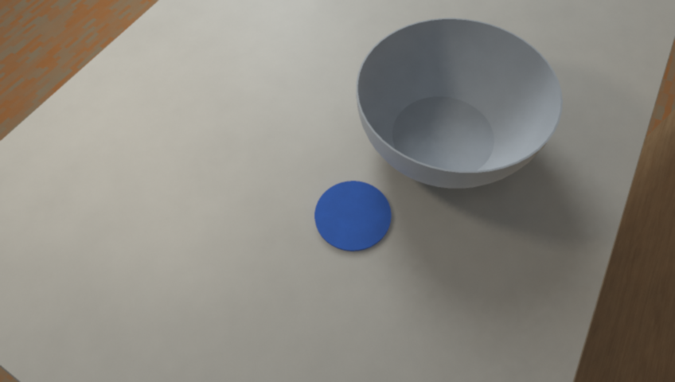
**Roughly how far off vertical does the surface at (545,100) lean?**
12°.

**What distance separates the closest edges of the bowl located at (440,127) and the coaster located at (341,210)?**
3.8 centimetres.

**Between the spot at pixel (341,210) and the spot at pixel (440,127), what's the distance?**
19.0 centimetres.

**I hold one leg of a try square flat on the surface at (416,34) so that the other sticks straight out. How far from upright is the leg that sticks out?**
84°.

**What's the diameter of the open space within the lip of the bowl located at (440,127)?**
23.6 centimetres.

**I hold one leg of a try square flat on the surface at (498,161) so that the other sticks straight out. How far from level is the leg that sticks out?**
45°.

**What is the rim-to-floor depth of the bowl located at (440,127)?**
9.8 centimetres.

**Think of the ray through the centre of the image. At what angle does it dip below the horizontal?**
61°.

